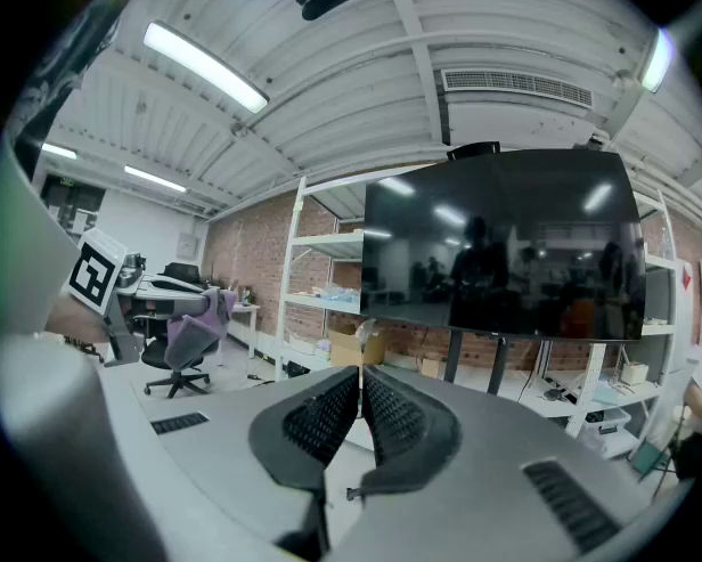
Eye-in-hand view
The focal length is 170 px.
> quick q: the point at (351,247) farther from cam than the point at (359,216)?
No
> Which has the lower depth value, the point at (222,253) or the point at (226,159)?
The point at (226,159)
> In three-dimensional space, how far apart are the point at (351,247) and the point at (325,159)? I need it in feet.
5.7 feet
